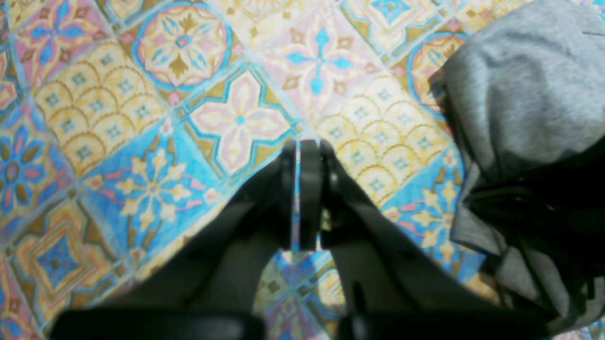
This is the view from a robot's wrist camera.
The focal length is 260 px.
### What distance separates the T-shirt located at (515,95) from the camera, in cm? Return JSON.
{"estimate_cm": 18.3}

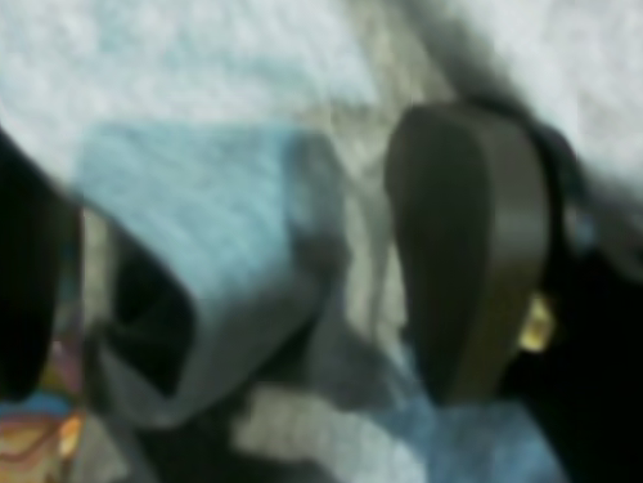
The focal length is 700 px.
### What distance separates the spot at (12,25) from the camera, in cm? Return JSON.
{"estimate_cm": 10.1}

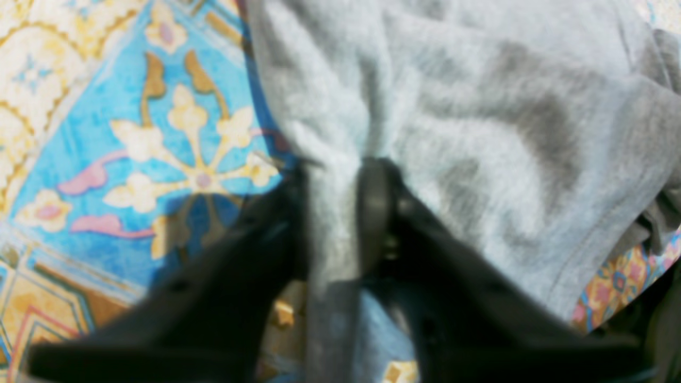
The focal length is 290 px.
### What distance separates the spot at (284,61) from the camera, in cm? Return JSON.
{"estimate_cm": 10.0}

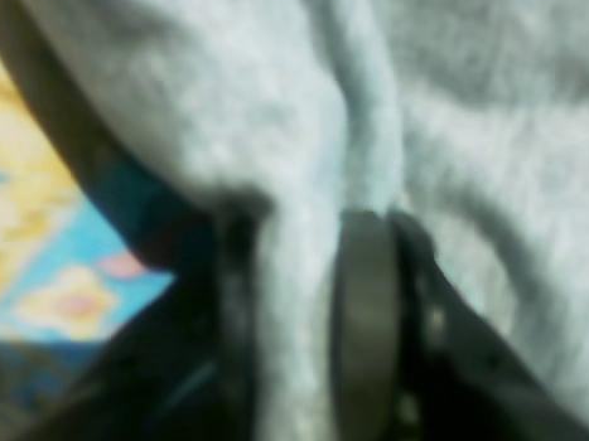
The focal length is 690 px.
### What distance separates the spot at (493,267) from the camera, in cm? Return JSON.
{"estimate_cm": 12.9}

